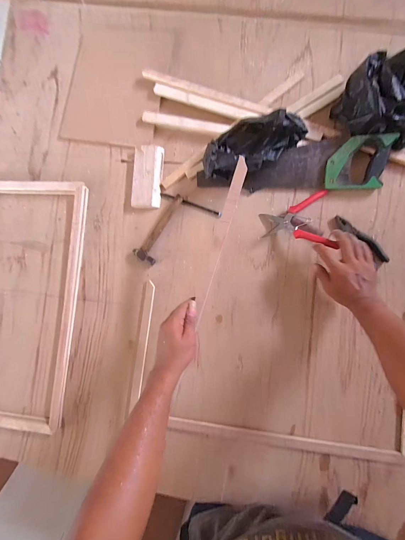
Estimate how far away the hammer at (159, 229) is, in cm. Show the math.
Opposite edges: (176, 195), (144, 261)
Actual span parallel to the image plane ≈ 18.4 cm
Span in the image = √((176 - 144)² + (261 - 195)²) = 73 px
Focal length ≈ 260 px
Depth = focal length × actual span / span in the image = 260 × 18.4 / 73 = 65.5 cm
